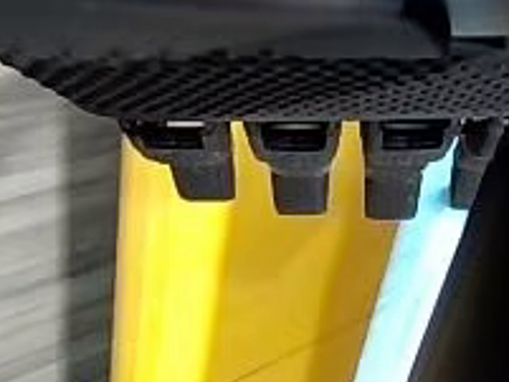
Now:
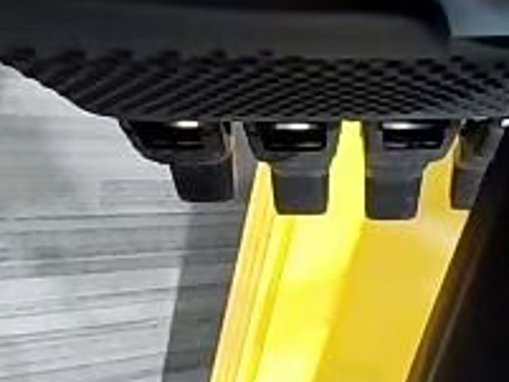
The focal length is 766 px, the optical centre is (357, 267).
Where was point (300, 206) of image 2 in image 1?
on the gripper
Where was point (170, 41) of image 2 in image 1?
on the gripper
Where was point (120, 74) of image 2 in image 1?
on the gripper
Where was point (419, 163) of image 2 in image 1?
on the gripper
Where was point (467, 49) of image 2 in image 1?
on the gripper
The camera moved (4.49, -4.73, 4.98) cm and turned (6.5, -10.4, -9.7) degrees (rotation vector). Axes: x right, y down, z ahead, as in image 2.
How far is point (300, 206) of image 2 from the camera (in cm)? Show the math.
Match in image 1: it moves with the camera, so can't triangulate
Depth by eye ≈ 16.6 cm
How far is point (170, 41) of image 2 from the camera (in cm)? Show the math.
Match in image 1: it moves with the camera, so can't triangulate
Depth by eye ≈ 6.4 cm
